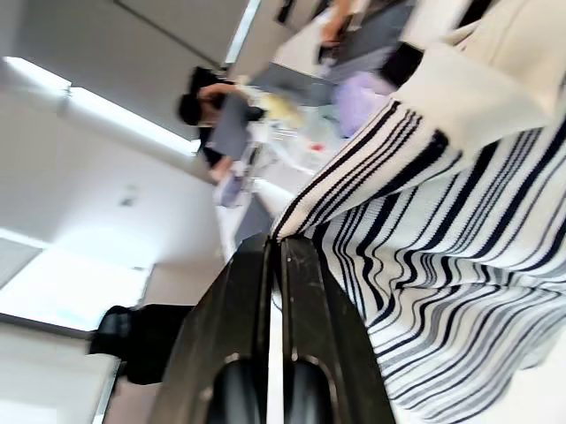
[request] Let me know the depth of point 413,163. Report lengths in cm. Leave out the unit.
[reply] 9
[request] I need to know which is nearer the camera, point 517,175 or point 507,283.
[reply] point 517,175
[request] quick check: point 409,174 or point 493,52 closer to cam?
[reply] point 409,174
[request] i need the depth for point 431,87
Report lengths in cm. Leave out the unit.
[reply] 10
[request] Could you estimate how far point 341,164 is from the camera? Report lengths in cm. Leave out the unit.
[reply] 9
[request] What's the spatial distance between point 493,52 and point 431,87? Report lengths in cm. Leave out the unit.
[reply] 4
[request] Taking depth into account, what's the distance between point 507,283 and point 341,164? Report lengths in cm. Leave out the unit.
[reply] 13
